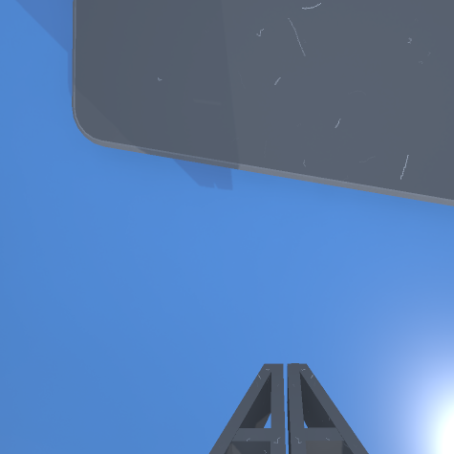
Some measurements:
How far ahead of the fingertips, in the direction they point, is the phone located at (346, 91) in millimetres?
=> 40 mm.
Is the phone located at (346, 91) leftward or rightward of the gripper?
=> Right.
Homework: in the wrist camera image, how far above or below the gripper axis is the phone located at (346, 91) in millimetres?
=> Up 61 mm.
